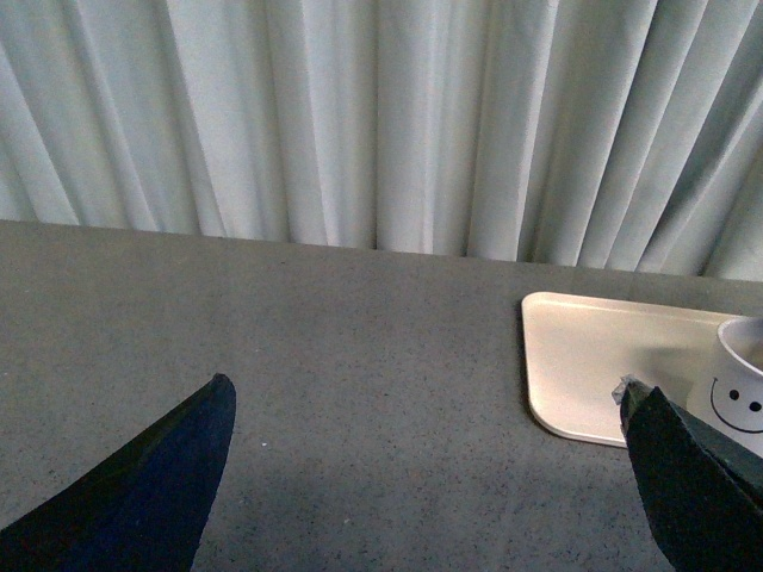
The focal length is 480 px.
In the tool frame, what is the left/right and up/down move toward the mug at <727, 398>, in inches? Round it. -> 10 to the right, 7 down
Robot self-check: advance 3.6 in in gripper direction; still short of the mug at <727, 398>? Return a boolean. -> true
